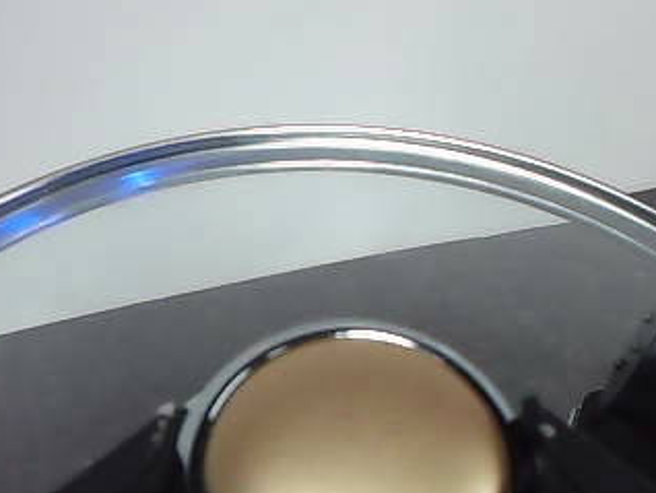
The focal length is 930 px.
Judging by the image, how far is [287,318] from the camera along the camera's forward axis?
0.873 meters

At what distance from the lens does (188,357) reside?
0.837 metres

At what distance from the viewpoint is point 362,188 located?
93.6 cm

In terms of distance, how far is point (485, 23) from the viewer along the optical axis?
2.910 feet

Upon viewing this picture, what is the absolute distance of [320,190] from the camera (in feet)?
3.040

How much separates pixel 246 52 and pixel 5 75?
0.675 feet

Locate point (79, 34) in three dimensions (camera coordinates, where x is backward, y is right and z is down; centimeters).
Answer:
(-80.2, -21.1, -18.1)

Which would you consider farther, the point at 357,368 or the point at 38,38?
the point at 38,38

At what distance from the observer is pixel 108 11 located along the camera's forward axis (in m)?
0.800

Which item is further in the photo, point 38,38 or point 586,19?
point 586,19

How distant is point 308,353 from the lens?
117mm

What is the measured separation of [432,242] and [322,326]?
0.868 meters

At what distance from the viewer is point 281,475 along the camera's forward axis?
105 mm

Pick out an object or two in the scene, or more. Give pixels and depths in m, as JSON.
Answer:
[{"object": "lid", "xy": [296, 192], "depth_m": 0.922}]

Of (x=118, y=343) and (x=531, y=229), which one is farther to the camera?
(x=531, y=229)

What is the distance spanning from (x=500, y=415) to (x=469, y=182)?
0.101 metres

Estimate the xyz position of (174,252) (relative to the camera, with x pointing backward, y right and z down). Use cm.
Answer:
(-91.9, -15.0, 0.6)

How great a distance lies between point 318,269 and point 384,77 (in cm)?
20.1
